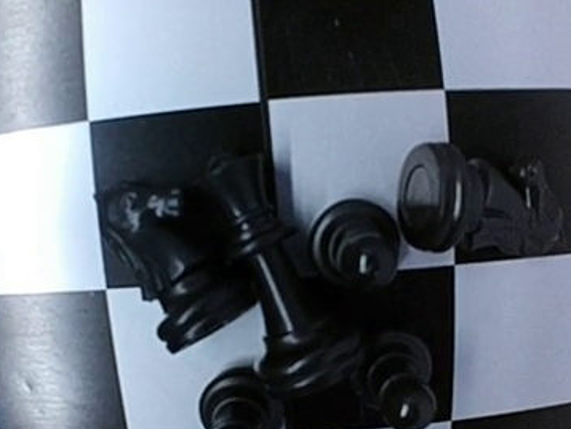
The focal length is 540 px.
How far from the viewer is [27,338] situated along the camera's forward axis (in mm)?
98

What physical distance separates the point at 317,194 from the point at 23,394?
7.2cm

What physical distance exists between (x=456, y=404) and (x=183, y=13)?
9.0cm

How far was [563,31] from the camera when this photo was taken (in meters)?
0.092

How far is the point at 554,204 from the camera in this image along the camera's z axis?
8.8 cm

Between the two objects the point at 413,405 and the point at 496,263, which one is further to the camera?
the point at 496,263

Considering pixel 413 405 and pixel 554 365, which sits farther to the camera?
pixel 554 365

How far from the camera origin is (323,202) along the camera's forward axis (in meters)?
0.095

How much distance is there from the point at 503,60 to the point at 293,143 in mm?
42

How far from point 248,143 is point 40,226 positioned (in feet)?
0.139

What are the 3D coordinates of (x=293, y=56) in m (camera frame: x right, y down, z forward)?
(0.002, -0.028, 0.093)

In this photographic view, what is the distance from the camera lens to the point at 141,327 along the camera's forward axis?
97 mm

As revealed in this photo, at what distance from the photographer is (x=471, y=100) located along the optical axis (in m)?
0.093

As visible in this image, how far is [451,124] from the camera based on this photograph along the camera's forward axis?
0.094 m

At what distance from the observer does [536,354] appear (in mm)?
98

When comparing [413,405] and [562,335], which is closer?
[413,405]

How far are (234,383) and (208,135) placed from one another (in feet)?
0.145

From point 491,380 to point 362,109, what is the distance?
2.26 inches

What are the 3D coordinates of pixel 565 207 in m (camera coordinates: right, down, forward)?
(0.054, -0.002, 0.095)

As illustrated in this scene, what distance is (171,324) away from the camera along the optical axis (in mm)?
83

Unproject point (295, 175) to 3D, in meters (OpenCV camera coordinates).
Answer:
(0.002, -0.007, 0.095)
